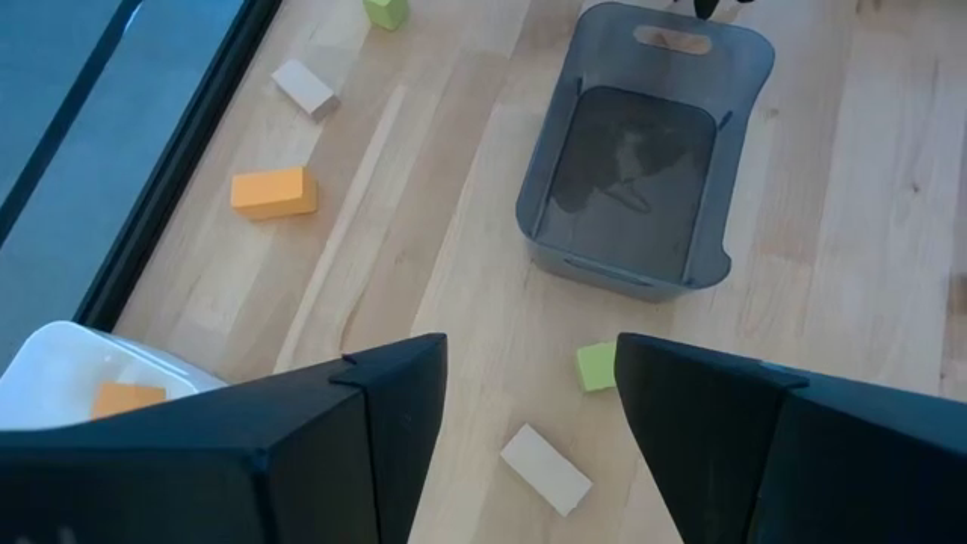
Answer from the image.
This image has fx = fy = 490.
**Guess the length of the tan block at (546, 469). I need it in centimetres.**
That's around 6.3 centimeters.

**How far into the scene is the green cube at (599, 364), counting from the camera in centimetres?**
Maybe 34.2 centimeters.

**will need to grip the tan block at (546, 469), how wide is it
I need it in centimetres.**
That'd be about 3.1 centimeters.

